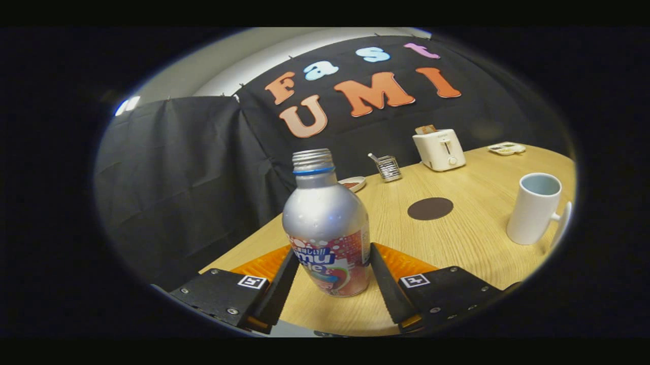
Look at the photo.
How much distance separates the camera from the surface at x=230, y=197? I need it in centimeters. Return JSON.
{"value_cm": 85.9}

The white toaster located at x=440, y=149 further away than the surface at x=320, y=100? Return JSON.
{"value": false}

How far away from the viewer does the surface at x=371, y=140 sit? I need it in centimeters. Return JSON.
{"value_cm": 86.7}

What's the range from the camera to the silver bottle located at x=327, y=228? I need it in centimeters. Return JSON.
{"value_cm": 10.4}

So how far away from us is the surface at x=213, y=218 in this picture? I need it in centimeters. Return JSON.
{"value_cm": 73.8}

